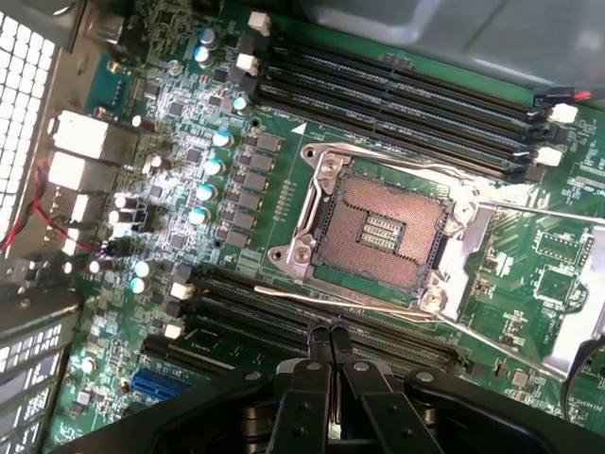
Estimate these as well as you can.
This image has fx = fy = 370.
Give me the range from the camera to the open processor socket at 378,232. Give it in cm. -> 19.1 centimeters from the camera.
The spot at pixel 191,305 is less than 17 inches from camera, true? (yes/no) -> yes
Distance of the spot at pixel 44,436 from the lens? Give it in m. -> Its depth is about 0.211 meters.
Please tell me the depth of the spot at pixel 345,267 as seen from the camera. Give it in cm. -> 19.1 centimeters from the camera.
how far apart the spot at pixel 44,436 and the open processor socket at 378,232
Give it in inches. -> ~8.7 inches
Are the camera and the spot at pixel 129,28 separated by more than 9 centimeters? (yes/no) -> yes
